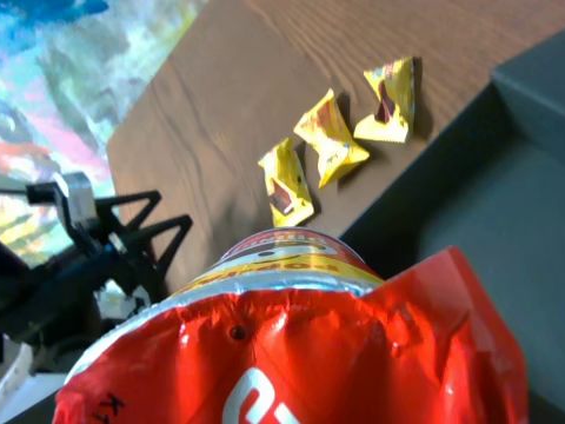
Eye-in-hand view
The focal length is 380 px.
Can you measure pixel 111,383 to pixel 353,70?
A) 13.9 centimeters
B) 45.4 centimeters
C) 25.1 centimeters
B
Does the camera see pixel 558,186 from a shorter distance than pixel 353,70?
A) Yes
B) No
A
What depth would a depth sensor at the camera report for pixel 106,284?
A) 39.5 centimeters
B) 312.5 centimeters
C) 78.7 centimeters
D) 156.9 centimeters
A
How much farther than pixel 111,383 is pixel 207,58 from the camera?
A) 26.4 centimeters
B) 63.2 centimeters
C) 40.9 centimeters
B
How far away from the viewer does pixel 139,158 sit?
A) 284.4 centimeters
B) 146.6 centimeters
C) 38.9 centimeters
D) 75.6 centimeters
D
What depth would a depth sensor at the camera report for pixel 52,158?
A) 63.1 centimeters
B) 113.4 centimeters
B
